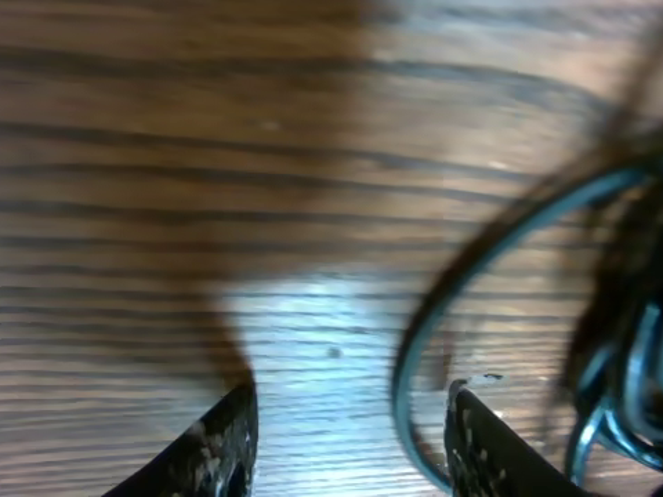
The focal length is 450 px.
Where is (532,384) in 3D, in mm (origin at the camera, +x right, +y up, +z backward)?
(47, -32, -103)

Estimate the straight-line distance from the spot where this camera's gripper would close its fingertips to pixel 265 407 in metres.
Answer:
0.019

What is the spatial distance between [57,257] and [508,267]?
3.16 inches

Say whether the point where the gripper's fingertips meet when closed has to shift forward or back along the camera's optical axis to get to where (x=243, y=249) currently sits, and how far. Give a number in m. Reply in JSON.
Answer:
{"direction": "back", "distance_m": 0.017}

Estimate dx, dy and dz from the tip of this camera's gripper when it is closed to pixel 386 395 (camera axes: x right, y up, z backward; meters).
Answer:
(0.008, 0.001, -0.005)

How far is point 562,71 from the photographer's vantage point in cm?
6.6

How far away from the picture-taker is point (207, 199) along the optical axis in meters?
0.073

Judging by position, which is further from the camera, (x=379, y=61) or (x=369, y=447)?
(x=369, y=447)

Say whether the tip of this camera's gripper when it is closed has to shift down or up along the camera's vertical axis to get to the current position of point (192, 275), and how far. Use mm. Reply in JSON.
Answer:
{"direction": "up", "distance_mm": 29}

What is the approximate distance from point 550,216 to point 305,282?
46mm

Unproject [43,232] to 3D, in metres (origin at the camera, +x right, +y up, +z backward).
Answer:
(-0.046, 0.003, -0.075)

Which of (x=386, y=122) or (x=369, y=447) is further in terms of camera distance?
(x=369, y=447)

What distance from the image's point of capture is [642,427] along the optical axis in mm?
89

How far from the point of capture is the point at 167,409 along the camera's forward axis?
98mm

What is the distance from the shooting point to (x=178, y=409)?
9.8 cm

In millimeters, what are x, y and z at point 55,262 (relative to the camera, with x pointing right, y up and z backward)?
(-46, -2, -78)

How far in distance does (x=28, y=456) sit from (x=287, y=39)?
104 mm

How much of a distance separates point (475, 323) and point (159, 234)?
63 millimetres

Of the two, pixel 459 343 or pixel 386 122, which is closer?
pixel 386 122

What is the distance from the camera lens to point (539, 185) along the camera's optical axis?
3.00 inches

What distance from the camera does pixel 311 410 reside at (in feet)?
0.330

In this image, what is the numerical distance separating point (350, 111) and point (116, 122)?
34 millimetres

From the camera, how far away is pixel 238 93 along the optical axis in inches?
2.57

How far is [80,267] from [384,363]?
60 millimetres

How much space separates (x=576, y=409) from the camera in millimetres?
103
